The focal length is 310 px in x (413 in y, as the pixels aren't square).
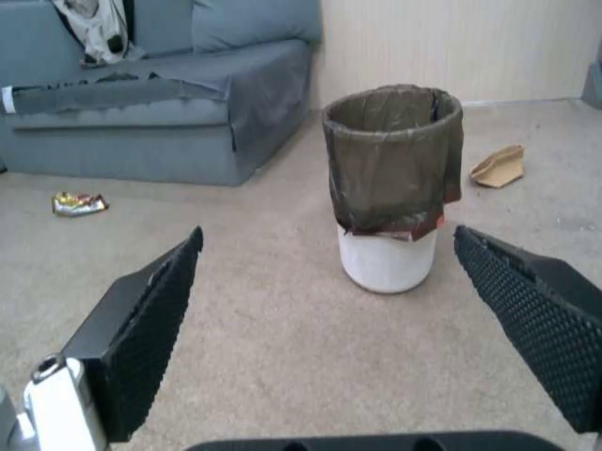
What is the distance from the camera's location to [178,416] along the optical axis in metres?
0.464

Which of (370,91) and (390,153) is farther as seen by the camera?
(370,91)

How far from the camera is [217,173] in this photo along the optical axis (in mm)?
1119

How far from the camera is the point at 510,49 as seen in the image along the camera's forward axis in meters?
1.350

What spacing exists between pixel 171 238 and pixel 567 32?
1644 millimetres

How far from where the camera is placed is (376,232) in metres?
0.542

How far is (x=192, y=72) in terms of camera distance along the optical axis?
1038 millimetres

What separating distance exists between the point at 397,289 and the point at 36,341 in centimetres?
72.6

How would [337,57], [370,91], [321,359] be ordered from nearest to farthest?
[321,359] → [370,91] → [337,57]

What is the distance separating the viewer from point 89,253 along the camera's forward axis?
861mm

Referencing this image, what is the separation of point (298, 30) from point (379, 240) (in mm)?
1181

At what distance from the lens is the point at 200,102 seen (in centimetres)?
98.9

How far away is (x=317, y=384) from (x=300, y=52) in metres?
1.235

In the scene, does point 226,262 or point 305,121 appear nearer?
point 226,262

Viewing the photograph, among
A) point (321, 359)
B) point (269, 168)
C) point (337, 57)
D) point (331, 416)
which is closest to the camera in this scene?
point (331, 416)

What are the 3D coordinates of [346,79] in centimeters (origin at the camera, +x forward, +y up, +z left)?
(161.2, 58.5, -23.7)

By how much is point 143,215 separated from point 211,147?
280mm

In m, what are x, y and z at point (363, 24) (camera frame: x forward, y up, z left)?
(1.485, 0.742, -0.300)

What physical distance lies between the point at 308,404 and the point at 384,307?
8.35 inches

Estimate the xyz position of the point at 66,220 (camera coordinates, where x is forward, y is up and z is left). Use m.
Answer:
(1.055, 0.023, 0.804)

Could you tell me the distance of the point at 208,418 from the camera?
458 mm

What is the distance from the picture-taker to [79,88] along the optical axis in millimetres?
1168

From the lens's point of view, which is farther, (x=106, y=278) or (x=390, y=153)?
(x=106, y=278)
